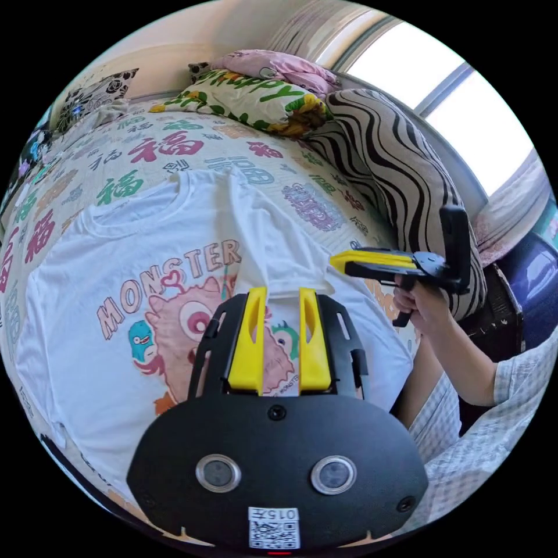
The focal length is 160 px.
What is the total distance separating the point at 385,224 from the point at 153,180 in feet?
2.31

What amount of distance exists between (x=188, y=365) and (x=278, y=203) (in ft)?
0.98

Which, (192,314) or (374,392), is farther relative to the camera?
(374,392)

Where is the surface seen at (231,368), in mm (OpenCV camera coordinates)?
(-23, 38, 65)

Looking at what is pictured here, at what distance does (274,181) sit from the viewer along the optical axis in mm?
328

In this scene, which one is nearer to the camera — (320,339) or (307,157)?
(320,339)

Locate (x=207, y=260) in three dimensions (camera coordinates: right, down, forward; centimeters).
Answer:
(-9.5, -3.0, 18.9)

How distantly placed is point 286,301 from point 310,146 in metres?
0.77

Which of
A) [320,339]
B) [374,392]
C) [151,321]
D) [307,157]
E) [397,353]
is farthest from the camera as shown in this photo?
[307,157]

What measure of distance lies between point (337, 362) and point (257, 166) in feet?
1.40

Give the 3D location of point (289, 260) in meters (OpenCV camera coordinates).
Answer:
(0.009, -0.036, 0.242)

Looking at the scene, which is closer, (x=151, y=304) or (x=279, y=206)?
(x=151, y=304)

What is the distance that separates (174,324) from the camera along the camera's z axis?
147 millimetres

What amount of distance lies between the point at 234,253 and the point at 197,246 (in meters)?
0.05

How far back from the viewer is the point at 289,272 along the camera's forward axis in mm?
233

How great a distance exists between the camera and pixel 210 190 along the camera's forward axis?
238mm

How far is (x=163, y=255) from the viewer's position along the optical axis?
16.7cm

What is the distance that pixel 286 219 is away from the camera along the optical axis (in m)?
0.28

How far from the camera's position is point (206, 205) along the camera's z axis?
222 mm

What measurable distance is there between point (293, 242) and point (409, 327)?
0.34 metres

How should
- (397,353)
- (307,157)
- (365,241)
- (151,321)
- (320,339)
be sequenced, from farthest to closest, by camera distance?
(307,157), (365,241), (397,353), (151,321), (320,339)

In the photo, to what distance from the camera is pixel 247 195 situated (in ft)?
0.88

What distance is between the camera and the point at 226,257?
0.20m
